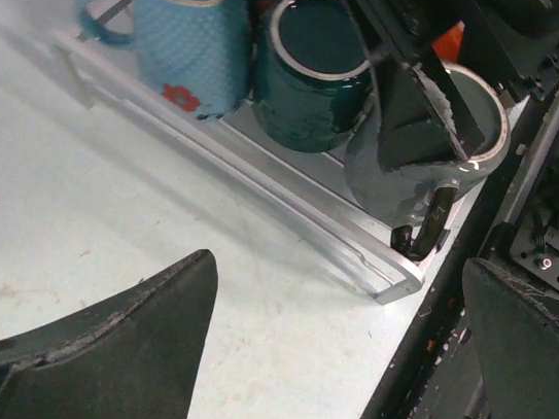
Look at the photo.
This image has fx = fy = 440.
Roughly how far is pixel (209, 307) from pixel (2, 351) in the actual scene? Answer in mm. 73 mm
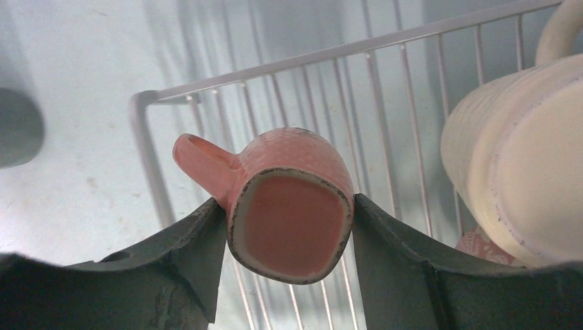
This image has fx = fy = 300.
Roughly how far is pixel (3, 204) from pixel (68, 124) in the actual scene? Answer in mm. 147 mm
